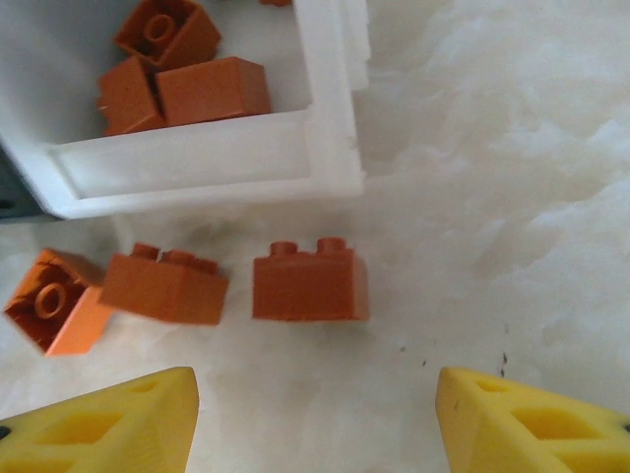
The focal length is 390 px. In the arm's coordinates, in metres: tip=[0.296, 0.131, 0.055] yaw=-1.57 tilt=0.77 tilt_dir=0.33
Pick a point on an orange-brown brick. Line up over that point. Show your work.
Orange-brown brick: pixel (178, 288)
Spot straight below the gripper: (355, 373)
Offset right in the image ≈ -0.051 m
Offset up in the image ≈ 0.028 m
Image right, in the arm's axes = (cos(yaw), sin(yaw)) = (cos(-1.57), sin(-1.57)) = (0.001, -1.000)
Image up, in the arm's axes = (-sin(yaw), cos(yaw)) = (1.000, 0.001)
Move = offset right * image right + offset up * image up = -0.051 * (0.001, -1.000) + 0.028 * (1.000, 0.001) = (0.028, 0.051) m
Goal = tip + move = (0.296, 0.131) + (0.028, 0.051) = (0.324, 0.182) m
Distance to move = sqrt(0.028^2 + 0.051^2) = 0.058 m
Lined up before the move (within 0.02 m)? 0.058 >= 0.02, so no
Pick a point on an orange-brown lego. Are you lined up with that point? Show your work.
Orange-brown lego: pixel (300, 286)
Spot straight below the gripper: (355, 373)
Offset right in the image ≈ -0.009 m
Offset up in the image ≈ 0.027 m
Image right, in the arm's axes = (cos(yaw), sin(yaw)) = (cos(-1.57), sin(-1.57)) = (0.001, -1.000)
Image up, in the arm's axes = (-sin(yaw), cos(yaw)) = (1.000, 0.001)
Move = offset right * image right + offset up * image up = -0.009 * (0.001, -1.000) + 0.027 * (1.000, 0.001) = (0.027, 0.009) m
Goal = tip + move = (0.296, 0.131) + (0.027, 0.009) = (0.323, 0.140) m
Distance to move = sqrt(0.027^2 + 0.009^2) = 0.028 m
Lined up (within 0.02 m)? 0.028 >= 0.02, so no
